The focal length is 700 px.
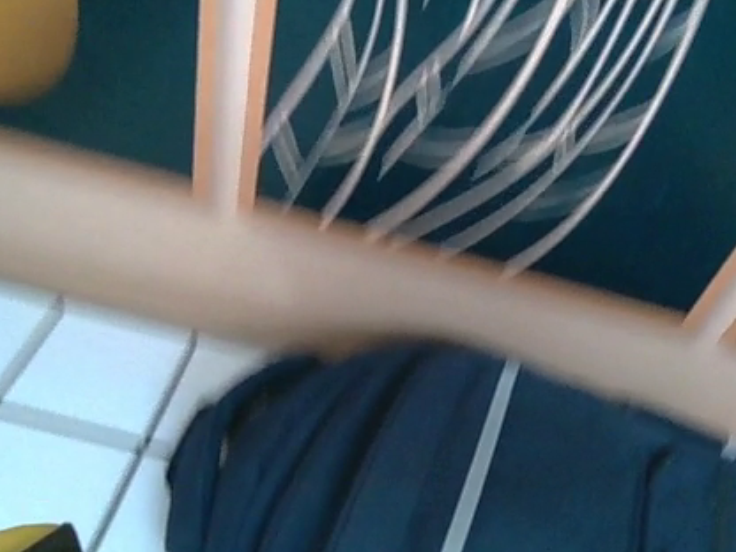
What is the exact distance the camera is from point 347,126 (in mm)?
429

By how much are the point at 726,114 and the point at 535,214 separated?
0.124 m

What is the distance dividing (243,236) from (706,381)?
35.3 centimetres

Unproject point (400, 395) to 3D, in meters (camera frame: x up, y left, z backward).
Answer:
(-0.070, -0.020, -0.409)

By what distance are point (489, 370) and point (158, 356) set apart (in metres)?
0.238

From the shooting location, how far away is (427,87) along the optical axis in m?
0.405

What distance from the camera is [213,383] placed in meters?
0.501

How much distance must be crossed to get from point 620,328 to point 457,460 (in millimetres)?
176

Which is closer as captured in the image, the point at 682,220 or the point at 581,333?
the point at 682,220

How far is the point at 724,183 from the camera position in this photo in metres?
0.408

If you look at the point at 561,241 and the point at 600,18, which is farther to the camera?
the point at 561,241

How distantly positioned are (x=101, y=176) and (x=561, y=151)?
0.978 feet

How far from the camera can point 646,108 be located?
0.390 m

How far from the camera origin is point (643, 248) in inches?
17.59

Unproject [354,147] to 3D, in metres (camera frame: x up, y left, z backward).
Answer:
(0.079, 0.008, -0.437)

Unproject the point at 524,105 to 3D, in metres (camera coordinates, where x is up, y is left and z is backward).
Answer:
(0.098, -0.090, -0.401)

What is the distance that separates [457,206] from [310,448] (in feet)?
0.586

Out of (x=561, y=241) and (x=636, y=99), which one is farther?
(x=561, y=241)

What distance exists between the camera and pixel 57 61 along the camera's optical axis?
432mm

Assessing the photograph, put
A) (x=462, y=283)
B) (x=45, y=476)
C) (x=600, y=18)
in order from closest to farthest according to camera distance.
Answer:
1. (x=600, y=18)
2. (x=45, y=476)
3. (x=462, y=283)

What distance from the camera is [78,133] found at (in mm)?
461

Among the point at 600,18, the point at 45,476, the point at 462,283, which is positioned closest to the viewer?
the point at 600,18

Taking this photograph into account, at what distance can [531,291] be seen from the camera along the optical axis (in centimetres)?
47.9
